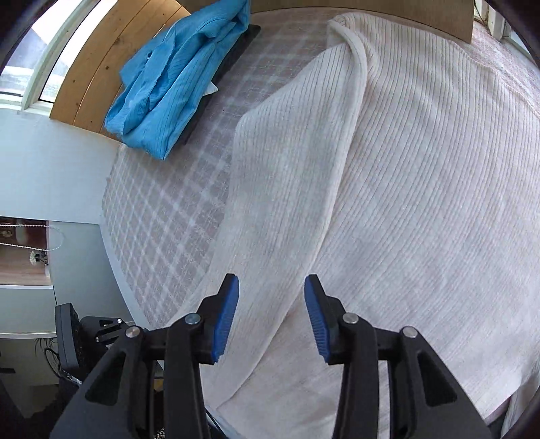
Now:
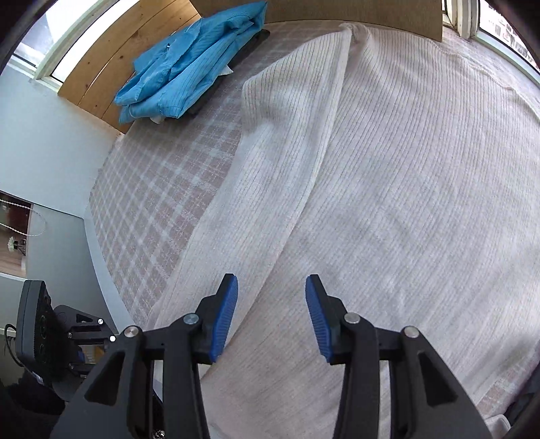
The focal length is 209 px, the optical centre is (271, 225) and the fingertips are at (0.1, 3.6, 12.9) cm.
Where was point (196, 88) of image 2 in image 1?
[179, 120]
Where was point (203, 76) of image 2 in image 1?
[184, 104]
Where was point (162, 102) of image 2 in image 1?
[146, 141]
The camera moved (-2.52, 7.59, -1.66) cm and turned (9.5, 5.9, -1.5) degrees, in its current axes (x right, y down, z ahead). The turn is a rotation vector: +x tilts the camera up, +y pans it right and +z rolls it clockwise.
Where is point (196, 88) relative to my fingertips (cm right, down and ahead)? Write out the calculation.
Same point in image 1: (179, 120)
Lens distortion: too large to triangulate
Depth ~ 22.1 cm
Right of the camera ~ -10.0 cm
Down from the camera ~ -18.2 cm
From the fingertips = (right, down, depth) - fingertips = (-10.0, -18.2, 22.1) - (0.1, 3.6, 12.9) = (-10.1, -21.8, 9.2) cm
If I closed now, would that point be between the fingertips? no
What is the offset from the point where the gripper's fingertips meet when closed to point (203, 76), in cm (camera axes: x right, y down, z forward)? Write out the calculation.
Same point in image 1: (184, 104)
Lens distortion: too large to triangulate
Depth ~ 21.6 cm
Right of the camera ~ -9.1 cm
Down from the camera ~ -20.1 cm
From the fingertips = (right, down, depth) - fingertips = (-9.1, -20.1, 21.6) - (0.1, 3.6, 12.9) = (-9.2, -23.7, 8.7) cm
If I closed now, would that point be between the fingertips? no
